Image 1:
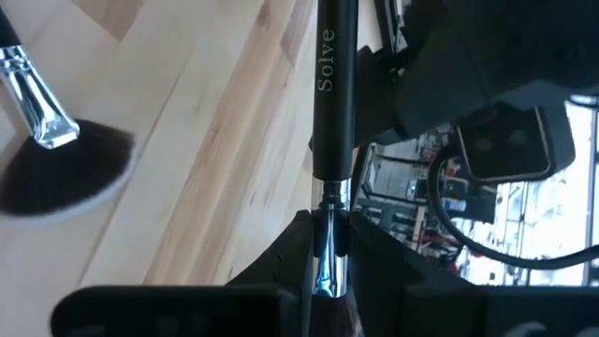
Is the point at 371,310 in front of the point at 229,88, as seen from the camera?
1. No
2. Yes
2
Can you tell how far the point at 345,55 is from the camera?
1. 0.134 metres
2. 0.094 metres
2
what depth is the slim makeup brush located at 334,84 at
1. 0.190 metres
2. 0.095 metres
2
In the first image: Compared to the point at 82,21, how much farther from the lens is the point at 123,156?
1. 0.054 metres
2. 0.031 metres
2
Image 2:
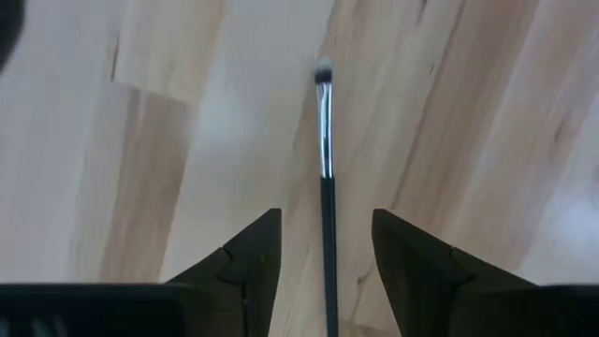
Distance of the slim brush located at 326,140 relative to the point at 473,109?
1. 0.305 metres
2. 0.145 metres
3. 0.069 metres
3
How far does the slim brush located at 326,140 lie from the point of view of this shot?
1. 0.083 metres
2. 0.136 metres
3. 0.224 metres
2
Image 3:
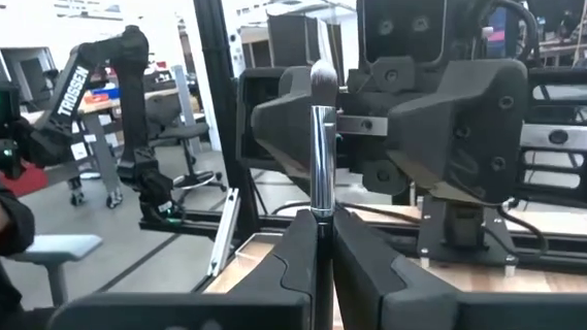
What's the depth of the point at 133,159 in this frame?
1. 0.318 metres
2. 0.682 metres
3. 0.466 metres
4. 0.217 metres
2
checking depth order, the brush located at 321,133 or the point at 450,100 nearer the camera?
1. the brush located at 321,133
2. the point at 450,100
1
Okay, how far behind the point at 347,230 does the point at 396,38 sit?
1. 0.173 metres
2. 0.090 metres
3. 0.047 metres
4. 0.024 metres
2
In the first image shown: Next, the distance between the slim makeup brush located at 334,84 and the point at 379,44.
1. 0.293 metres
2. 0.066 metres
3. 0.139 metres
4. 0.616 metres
4
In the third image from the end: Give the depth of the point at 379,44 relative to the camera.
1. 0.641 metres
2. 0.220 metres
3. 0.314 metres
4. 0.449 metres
1
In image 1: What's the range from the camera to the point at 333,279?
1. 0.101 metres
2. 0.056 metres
1
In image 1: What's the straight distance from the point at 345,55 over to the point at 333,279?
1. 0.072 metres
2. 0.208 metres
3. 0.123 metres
1
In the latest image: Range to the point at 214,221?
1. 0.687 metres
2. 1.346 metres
1
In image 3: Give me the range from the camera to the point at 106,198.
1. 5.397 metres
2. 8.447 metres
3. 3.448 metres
3
